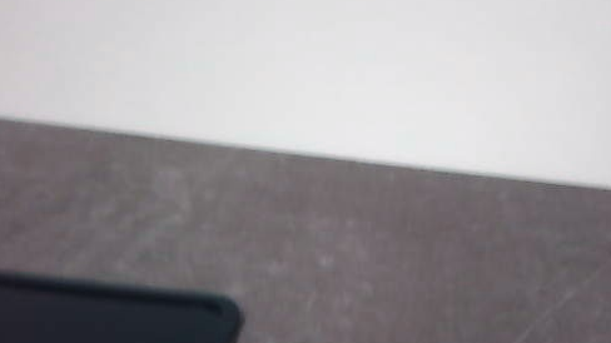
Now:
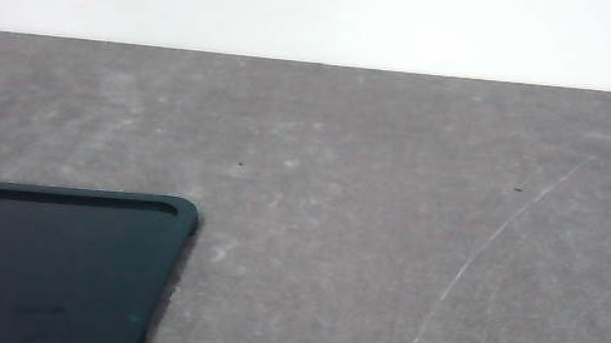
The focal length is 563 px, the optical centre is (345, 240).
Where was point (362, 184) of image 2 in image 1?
[392, 284]
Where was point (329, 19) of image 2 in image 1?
[363, 121]
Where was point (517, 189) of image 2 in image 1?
[542, 292]
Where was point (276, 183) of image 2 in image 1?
[311, 281]
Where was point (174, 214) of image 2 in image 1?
[218, 314]
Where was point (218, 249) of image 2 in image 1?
out of view
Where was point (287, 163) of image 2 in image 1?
[322, 261]
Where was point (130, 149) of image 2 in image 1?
[179, 245]
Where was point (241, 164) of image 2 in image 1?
[279, 262]
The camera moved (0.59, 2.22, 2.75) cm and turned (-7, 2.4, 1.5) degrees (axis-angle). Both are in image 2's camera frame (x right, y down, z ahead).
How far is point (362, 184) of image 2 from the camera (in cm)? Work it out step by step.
Match in image 1: (392, 284)
Lens distortion: small
With the camera's turn undone = (392, 284) rotated by (7, -2.4, -1.5) degrees = (368, 214)
Parallax in y = 214 - 184 = 30 px
Pixels from centre = 214 - 240 = -26 px
Depth = (focal length · move down - pixels from centre · move ahead) / parallax = (563 · 2.22 - (-26) · 2.75) / 30 = (1249.86 - (-71.5)) / 30 = 1321.36 / 30 = 44.0 cm
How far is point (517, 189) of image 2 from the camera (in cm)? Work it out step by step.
Match in image 1: (542, 292)
Lens distortion: small
With the camera's turn undone = (542, 292) rotated by (7, -2.4, -1.5) degrees = (516, 218)
Parallax in y = 218 - 189 = 29 px
Pixels from centre = 218 - 240 = -22 px
Depth = (focal length · move down - pixels from centre · move ahead) / parallax = (563 · 2.22 - (-22) · 2.75) / 29 = (1249.86 - (-60.5)) / 29 = 1310.36 / 29 = 45.2 cm
